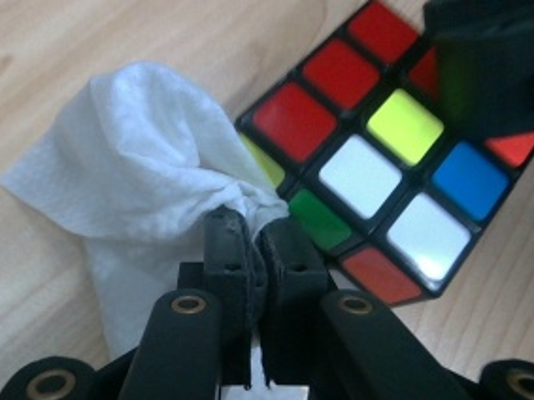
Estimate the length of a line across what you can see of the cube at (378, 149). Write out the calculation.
Actual span ~ 5.4 cm
Endpoints: (288, 75), (480, 233)
Span in pixels = sqrt((480 - 288)**2 + (233 - 75)**2) = 249 px
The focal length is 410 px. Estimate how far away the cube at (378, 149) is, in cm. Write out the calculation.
Distance from the camera = focal length * actual span / span in pixels = 410 * 5.4 / 249 = 8.9 cm
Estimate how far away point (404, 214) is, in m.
0.086
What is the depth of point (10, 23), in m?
0.152
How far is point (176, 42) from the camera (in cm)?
15.9
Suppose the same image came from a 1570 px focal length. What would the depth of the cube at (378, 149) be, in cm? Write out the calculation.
Distance from the camera = focal length * actual span / span in pixels = 1570 * 5.4 / 249 = 34.0 cm
